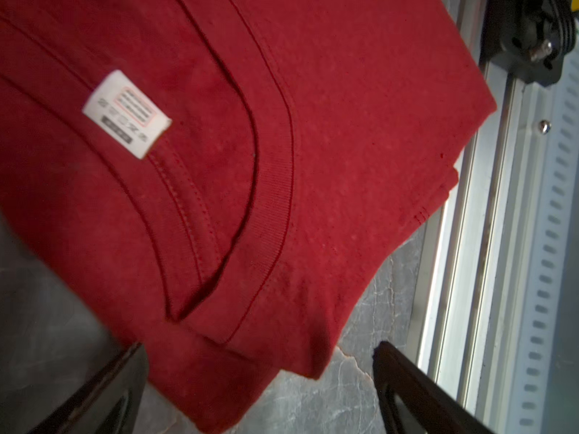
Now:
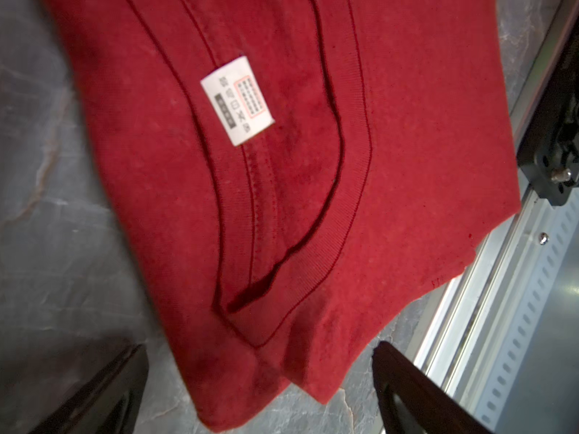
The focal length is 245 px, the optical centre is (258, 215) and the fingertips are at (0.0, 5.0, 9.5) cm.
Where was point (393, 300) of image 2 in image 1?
[371, 251]
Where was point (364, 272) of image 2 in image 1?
[327, 234]
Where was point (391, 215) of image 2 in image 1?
[337, 166]
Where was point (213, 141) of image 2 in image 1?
[117, 163]
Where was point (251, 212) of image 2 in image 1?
[179, 216]
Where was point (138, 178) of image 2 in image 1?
[52, 225]
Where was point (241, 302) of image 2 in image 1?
[191, 305]
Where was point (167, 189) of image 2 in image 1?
[83, 225]
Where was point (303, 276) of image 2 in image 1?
[255, 260]
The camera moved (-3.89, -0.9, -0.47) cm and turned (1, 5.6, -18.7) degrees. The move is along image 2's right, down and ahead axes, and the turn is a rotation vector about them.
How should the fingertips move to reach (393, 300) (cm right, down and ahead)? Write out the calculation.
Same point in image 1: (371, 251)
Lens distortion: small
Corrected for the turn = (371, 251) rotated by (-1, -5.6, 18.7) degrees = (327, 283)
Parallax in x = 327 - 393 = -66 px
Pixels from centre = 327 - 258 = 69 px
Depth = (focal length × move right - pixels from centre × move ahead) / parallax = (245 × (-3.89) - 69 × (-0.47)) / (-66) = (-953.05 - (-32.43)) / (-66) = -920.62 / (-66) = 13.9 cm
Right of the camera ≈ 7.6 cm
Down from the camera ≈ 4.5 cm
From the fingertips = (right, down, depth) - fingertips = (7.6, 4.5, 13.9) - (0.0, 5.0, 9.5) = (7.6, -0.5, 4.4) cm
Would the fingertips close on that exact spot? no
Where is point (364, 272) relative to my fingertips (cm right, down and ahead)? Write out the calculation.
Same point in image 1: (327, 234)
Lens distortion: small
Corrected for the turn = (327, 234) rotated by (-1, -5.6, 18.7) degrees = (292, 255)
Parallax in x = 292 - 364 = -72 px
Pixels from centre = 292 - 258 = 34 px
Depth = (focal length × move right - pixels from centre × move ahead) / parallax = (245 × (-3.89) - 34 × (-0.47)) / (-72) = (-953.05 - (-15.98)) / (-72) = -937.07 / (-72) = 13.0 cm
Right of the camera ≈ 5.6 cm
Down from the camera ≈ 2.8 cm
From the fingertips = (right, down, depth) - fingertips = (5.6, 2.8, 13.0) - (0.0, 5.0, 9.5) = (5.6, -2.2, 3.5) cm
Would the fingertips close on that exact spot? no
